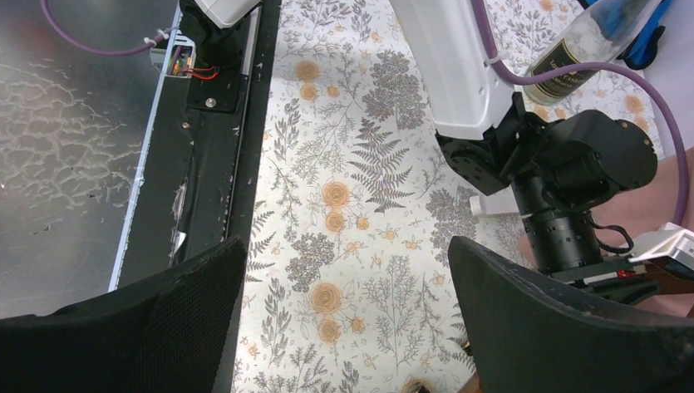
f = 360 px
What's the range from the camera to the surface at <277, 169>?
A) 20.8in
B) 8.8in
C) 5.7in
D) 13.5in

A

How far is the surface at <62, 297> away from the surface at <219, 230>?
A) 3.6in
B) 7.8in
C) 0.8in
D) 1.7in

B

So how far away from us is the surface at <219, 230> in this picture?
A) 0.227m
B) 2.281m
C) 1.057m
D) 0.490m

D

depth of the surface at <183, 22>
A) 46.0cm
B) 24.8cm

A

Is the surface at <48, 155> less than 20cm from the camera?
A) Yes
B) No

B

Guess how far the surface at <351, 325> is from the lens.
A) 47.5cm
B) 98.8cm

A

